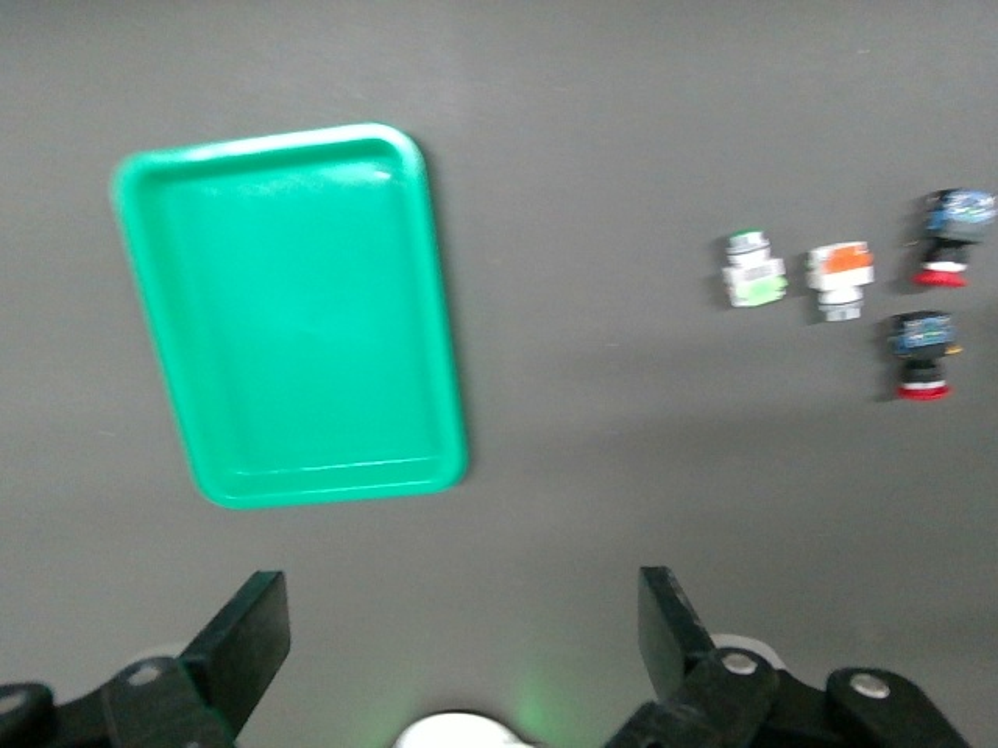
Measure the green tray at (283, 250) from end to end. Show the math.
Actual span ≈ 33.3 cm
Edge pixels: (262, 137), (314, 500)
Apparent span = √((314 - 262)² + (500 - 137)²) = 367 px
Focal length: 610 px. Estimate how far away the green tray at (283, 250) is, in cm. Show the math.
Depth = focal length × actual span / apparent span = 610 × 33.3 / 367 = 55.3 cm
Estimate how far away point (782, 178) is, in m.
0.510
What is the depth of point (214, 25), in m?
0.495
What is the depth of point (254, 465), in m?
0.608
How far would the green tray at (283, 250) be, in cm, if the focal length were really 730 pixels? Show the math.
Depth = focal length × actual span / apparent span = 730 × 33.3 / 367 = 66.2 cm
